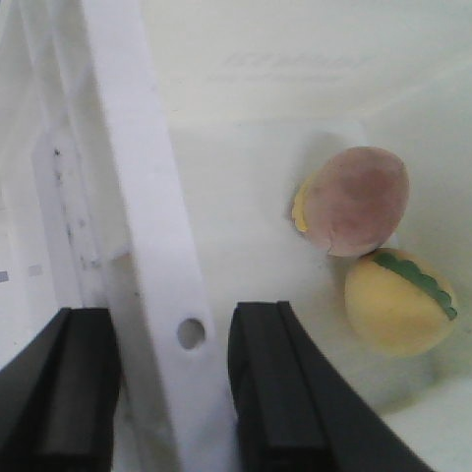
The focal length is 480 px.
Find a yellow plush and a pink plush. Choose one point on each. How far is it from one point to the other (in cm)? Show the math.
Yellow plush: pixel (397, 305), depth ≈ 33.8 cm
Pink plush: pixel (358, 197), depth ≈ 33.3 cm
Offset across the image ≈ 8.0 cm
Depth offset = 33.8 - 33.3 = 0.5 cm
Distance = √(offset across the image² + depth offset²) = √(8.0² + 0.5²) = 8.0 cm
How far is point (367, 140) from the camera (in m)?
0.447
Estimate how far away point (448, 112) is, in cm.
38.4
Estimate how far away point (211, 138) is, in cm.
38.2
